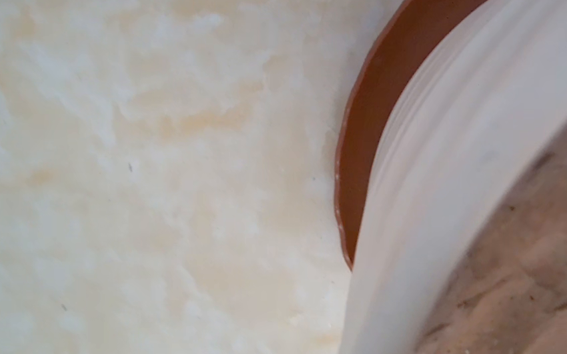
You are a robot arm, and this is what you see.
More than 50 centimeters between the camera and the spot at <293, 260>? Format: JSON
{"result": false}

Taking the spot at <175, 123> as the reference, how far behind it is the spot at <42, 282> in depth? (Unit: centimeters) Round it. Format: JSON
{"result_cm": 5}

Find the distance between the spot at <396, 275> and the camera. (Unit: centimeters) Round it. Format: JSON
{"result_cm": 6}

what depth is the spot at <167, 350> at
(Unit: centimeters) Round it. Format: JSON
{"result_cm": 27}

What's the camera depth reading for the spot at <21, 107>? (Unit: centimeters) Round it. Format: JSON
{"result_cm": 25}

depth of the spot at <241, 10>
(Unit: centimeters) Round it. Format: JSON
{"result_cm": 21}

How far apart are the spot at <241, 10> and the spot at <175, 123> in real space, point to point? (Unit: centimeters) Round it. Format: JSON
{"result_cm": 6}

